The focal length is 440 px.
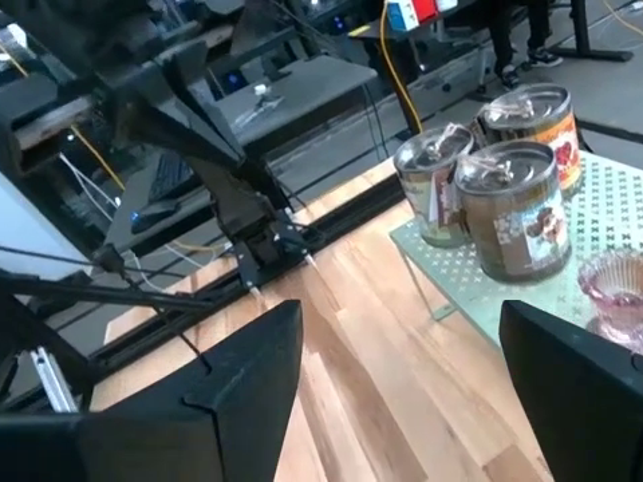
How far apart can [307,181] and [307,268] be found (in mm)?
2524

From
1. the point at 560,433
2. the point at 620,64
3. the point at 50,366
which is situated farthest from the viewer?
the point at 620,64

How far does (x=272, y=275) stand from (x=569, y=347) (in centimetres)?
69.4

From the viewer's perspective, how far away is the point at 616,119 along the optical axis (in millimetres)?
2071

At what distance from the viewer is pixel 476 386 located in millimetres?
434

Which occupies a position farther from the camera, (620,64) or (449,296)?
(620,64)

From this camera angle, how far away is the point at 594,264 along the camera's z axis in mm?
204

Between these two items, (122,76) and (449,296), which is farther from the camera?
(449,296)

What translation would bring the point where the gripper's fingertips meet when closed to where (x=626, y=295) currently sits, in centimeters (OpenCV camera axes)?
(11.4, 0.6, 7.3)

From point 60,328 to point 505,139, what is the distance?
344.2 centimetres

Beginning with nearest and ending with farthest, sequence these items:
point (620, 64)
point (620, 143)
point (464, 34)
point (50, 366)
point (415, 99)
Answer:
point (50, 366)
point (620, 143)
point (620, 64)
point (464, 34)
point (415, 99)

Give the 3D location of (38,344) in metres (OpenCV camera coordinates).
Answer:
(-0.429, 0.158, 0.707)

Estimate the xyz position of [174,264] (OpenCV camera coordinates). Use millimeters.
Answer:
(-949, 153, 2956)

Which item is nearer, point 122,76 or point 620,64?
point 122,76

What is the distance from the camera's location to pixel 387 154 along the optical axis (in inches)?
116.73

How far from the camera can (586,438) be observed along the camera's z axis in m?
0.069

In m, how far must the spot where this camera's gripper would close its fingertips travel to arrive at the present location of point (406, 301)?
0.485

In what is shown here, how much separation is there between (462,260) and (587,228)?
0.109m

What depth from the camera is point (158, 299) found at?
73.3 cm

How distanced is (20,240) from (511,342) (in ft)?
13.414

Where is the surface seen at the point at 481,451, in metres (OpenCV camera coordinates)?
(0.146, 0.193, 0.381)

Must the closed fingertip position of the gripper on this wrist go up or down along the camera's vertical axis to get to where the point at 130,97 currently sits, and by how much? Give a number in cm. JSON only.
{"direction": "up", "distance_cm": 10.2}

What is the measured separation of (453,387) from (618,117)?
90.54 inches

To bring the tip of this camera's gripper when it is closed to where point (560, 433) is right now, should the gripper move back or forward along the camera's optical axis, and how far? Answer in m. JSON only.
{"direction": "back", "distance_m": 0.031}

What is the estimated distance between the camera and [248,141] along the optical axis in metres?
1.016

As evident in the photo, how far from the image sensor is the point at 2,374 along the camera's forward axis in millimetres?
2931

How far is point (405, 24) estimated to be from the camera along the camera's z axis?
214.0 centimetres
